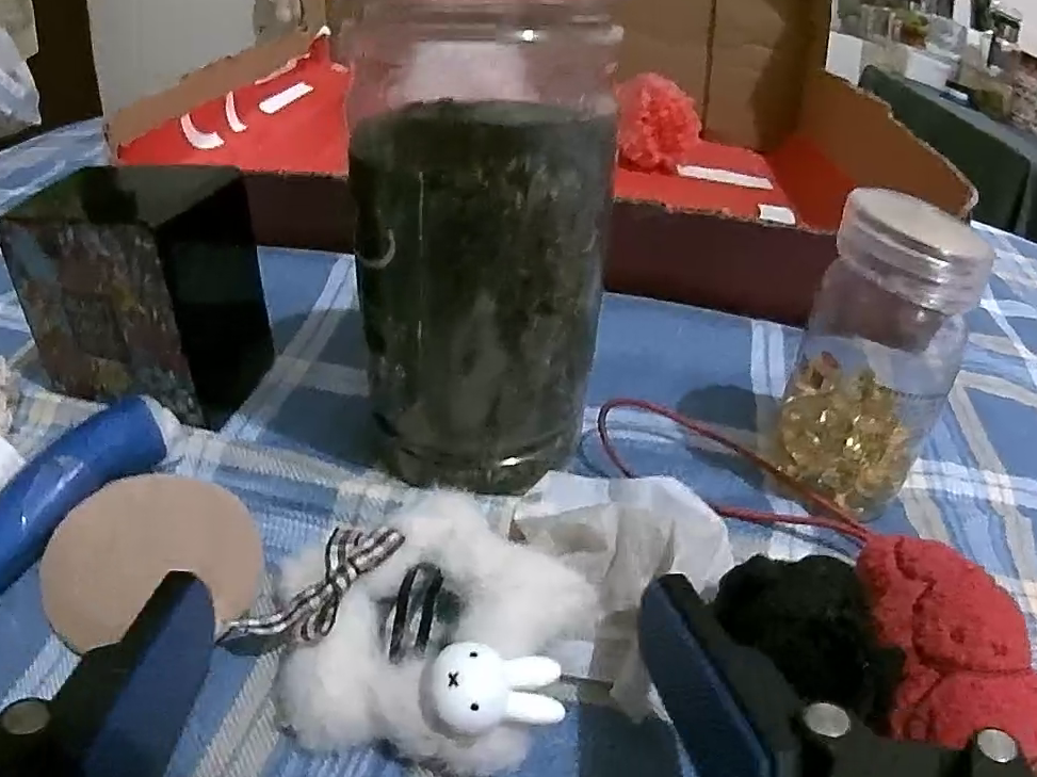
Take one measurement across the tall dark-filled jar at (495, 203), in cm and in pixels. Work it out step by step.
True span ≈ 5.1 cm
Edges: (356, 203), (610, 203)
Apparent span = 610 - 356 = 254 px
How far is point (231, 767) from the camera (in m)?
0.10
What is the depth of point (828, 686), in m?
0.09
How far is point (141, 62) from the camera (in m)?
1.43
